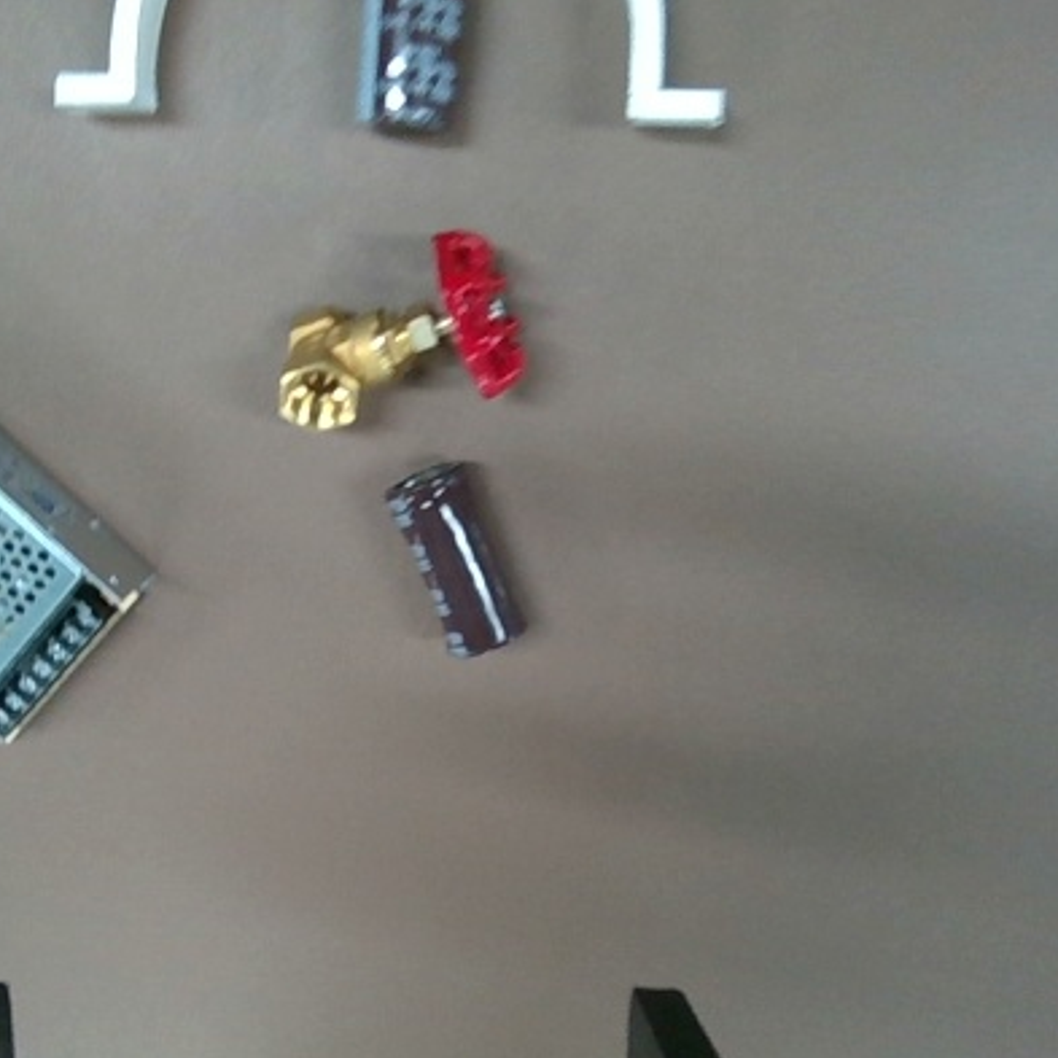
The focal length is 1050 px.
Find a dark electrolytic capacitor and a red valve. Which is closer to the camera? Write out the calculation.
Dark electrolytic capacitor: at (434, 504), depth ≈ 34.1 cm
Red valve: at (475, 289), depth ≈ 30.0 cm
Compare the depths: 30.0 < 34.1
Closer: red valve
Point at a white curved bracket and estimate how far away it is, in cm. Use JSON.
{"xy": [122, 87], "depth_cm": 31.0}
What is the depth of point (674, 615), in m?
0.37
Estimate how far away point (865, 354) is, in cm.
33.3
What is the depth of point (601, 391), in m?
0.35
